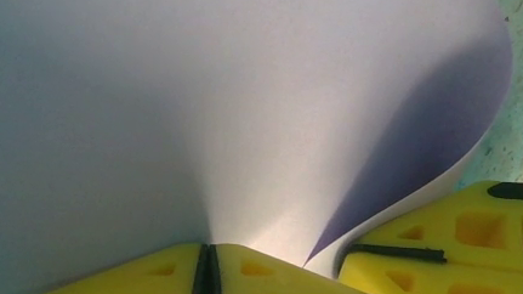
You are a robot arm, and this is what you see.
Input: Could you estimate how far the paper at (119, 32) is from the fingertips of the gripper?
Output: My estimate: 5.1 cm.
